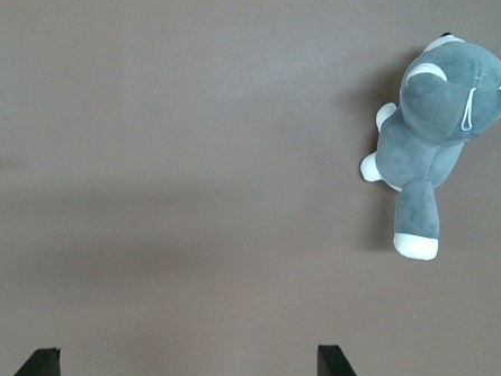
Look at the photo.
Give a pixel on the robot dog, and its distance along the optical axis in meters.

I can't find the robot dog in this picture.

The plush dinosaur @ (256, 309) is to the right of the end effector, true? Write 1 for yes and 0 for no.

I can't tell, because I don't see any plush dinosaur.

Any grey-and-white plush dog in view? Write 1 for yes and 0 for no.

1

